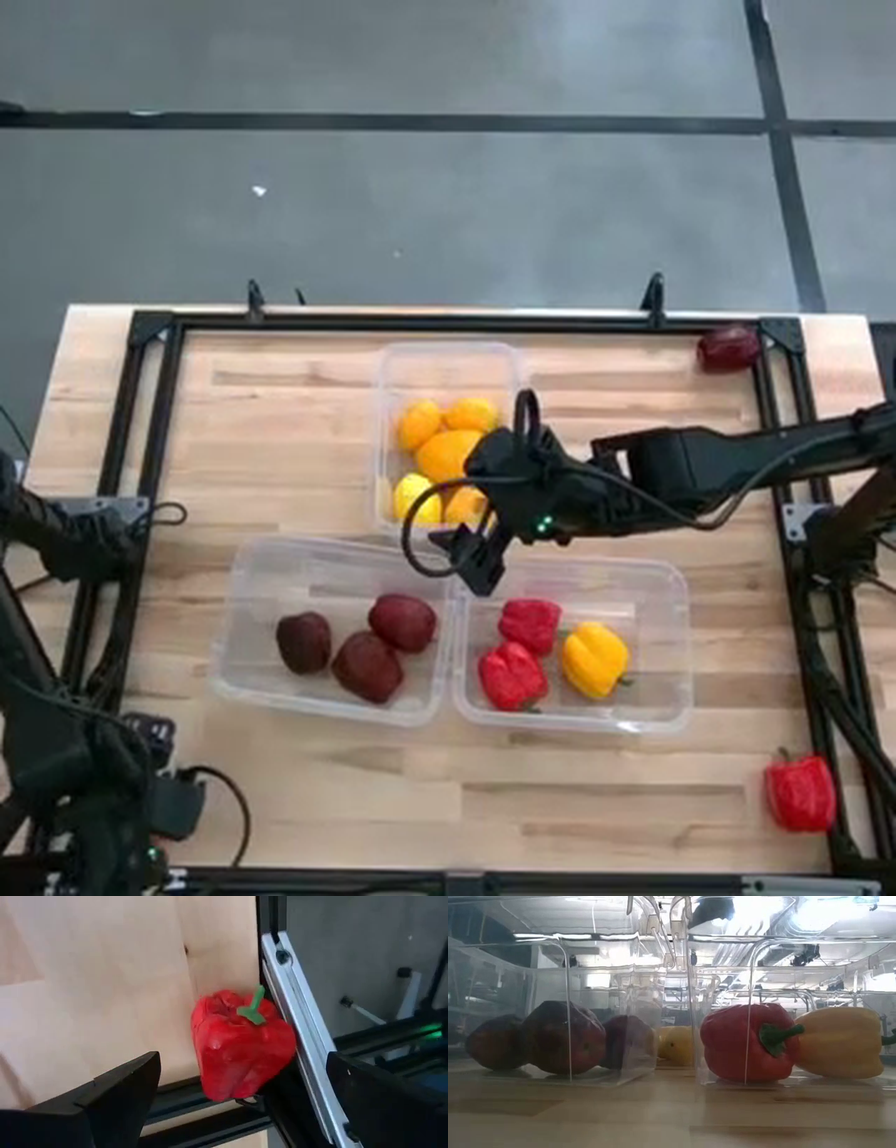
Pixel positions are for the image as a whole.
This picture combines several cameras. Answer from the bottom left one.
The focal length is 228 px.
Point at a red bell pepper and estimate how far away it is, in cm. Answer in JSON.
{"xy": [238, 1046], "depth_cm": 14.2}
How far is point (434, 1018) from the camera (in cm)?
25.3
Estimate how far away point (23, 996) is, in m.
0.144
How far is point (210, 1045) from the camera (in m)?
0.141
